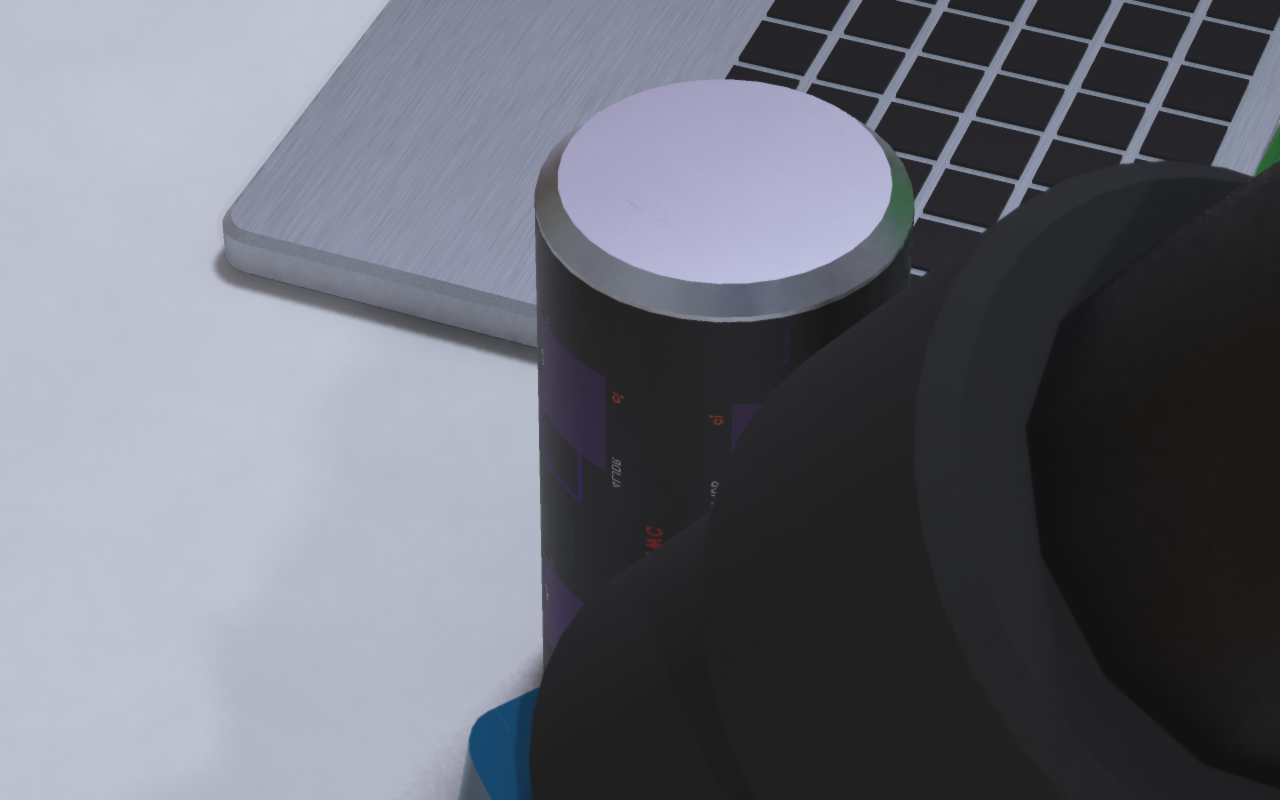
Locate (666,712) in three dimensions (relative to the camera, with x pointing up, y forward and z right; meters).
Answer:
(-0.032, 0.393, 0.003)

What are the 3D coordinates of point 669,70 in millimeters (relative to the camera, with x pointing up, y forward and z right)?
(75, 870, 7)

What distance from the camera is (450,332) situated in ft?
2.685

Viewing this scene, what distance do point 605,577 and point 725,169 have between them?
79 mm

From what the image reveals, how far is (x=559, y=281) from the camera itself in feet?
2.144

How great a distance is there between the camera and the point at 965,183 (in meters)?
0.837

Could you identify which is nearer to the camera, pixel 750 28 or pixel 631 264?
pixel 631 264

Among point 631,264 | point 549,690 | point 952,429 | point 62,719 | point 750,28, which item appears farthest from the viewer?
point 750,28

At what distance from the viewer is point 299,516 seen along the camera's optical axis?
0.774 m

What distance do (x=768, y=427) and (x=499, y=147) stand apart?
1.571 ft

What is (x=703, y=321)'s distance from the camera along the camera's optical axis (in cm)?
63.8

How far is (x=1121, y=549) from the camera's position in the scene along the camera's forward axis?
0.331 m

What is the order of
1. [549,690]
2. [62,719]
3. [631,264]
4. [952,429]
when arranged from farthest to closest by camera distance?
[62,719] → [631,264] → [549,690] → [952,429]

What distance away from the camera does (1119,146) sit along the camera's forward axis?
84.8cm

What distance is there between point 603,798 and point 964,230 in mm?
433

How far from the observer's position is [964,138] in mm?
850

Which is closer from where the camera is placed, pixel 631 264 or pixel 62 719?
pixel 631 264

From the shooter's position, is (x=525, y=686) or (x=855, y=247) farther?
(x=525, y=686)

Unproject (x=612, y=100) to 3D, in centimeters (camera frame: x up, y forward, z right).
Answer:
(6.8, 86.2, -0.6)

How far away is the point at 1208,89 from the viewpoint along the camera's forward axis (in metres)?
0.864

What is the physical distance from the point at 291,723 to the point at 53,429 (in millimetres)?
102
